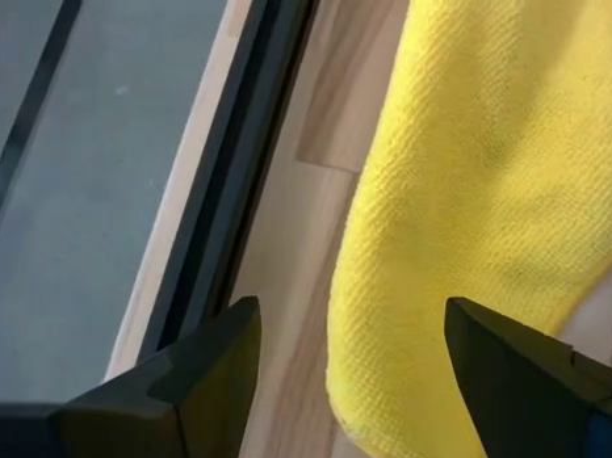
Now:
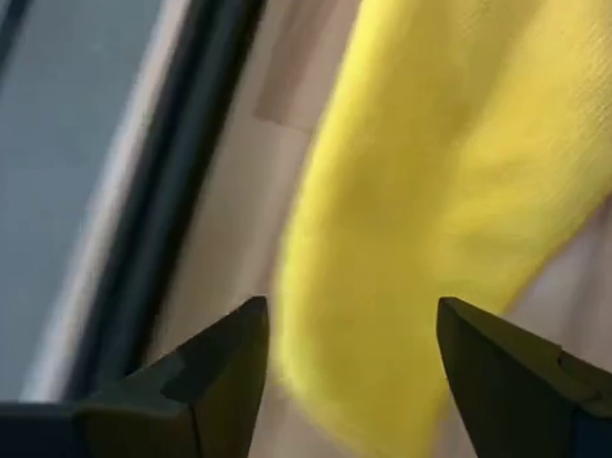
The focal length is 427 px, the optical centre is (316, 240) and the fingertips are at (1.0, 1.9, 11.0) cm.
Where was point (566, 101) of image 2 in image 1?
[596, 137]
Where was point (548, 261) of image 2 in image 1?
[587, 291]
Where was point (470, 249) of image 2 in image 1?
[510, 279]
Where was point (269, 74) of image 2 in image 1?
[309, 118]
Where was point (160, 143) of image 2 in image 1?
[210, 185]
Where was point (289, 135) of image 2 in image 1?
[330, 176]
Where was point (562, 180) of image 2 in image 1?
[597, 212]
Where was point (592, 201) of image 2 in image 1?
out of view
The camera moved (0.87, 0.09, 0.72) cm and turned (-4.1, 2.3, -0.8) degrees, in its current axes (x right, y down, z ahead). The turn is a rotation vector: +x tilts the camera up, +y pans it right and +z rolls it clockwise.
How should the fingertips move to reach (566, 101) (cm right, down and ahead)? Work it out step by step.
Match in image 1: (596, 137)
Lens distortion: small
Without the rotation = (596, 137) rotated by (4.1, -2.3, 0.8) degrees = (579, 111)
Parallax in x = 579 − 566 = 13 px
Pixels from centre = 579 − 316 = 263 px
Depth = (focal length × move right − pixels from centre × move ahead) / parallax = (427 × 0.87 − 263 × 0.72) / 13 = (371.49 − 189.36) / 13 = 182.13 / 13 = 14.0 cm
Right of the camera = (x − centre x) × depth / focal length = (566 − 316) × 14.0 / 427 = 8.2 cm
Down from the camera = (y − centre y) × depth / focal length = (101 − 240) × 14.0 / 427 = -4.6 cm
From the fingertips = (right, down, depth) − fingertips = (8.2, -4.6, 14.0) − (1.0, 1.9, 11.0) = (7.2, -6.5, 3.0) cm
Between the fingers? no
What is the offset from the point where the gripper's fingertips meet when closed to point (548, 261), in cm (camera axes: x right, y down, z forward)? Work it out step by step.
Match in image 1: (587, 291)
Lens distortion: small, but there's too little parallax to triangulate reliably
Estimated depth ≈ 13.4 cm
Right of the camera = (x − centre x) × depth / focal length = (548 − 316) × 13.4 / 427 = 7.3 cm
Down from the camera = (y − centre y) × depth / focal length = (261 − 240) × 13.4 / 427 = 0.7 cm
From the fingertips = (right, down, depth) − fingertips = (7.3, 0.7, 13.4) − (1.0, 1.9, 11.0) = (6.3, -1.2, 2.4) cm
Between the fingers? no
